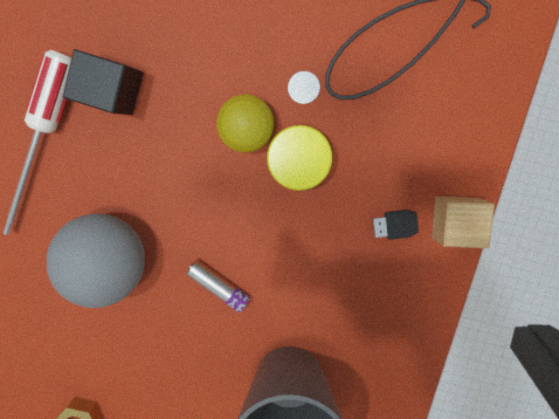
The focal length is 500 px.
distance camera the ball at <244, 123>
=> approx. 32.9 centimetres
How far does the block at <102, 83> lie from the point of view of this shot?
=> approx. 32.1 centimetres
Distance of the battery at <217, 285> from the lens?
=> approx. 37.4 centimetres
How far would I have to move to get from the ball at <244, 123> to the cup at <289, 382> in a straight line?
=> approx. 17.0 centimetres
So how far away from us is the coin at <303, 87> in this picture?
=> approx. 36.2 centimetres
